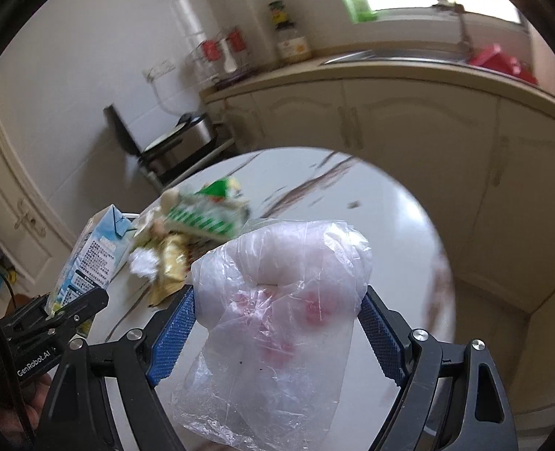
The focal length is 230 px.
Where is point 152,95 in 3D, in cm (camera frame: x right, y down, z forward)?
(-65.3, -68.7, 91.5)

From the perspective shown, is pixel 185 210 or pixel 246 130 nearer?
pixel 185 210

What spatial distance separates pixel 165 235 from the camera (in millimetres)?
313

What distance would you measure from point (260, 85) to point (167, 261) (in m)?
0.753

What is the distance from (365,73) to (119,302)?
700mm

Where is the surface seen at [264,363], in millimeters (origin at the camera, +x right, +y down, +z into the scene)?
(-6, 65, 93)

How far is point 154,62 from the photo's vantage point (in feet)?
2.744

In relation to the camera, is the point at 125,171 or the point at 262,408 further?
the point at 125,171

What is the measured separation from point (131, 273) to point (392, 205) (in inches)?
15.02

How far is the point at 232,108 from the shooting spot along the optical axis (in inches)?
38.27

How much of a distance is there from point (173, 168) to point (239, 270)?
0.929m

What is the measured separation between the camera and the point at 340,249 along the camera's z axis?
0.103 m

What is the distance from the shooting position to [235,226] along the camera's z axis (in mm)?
231

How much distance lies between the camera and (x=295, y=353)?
3.69 inches

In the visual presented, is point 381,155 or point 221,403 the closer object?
point 221,403

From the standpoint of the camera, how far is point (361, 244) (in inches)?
4.18

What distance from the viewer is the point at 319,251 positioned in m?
0.103
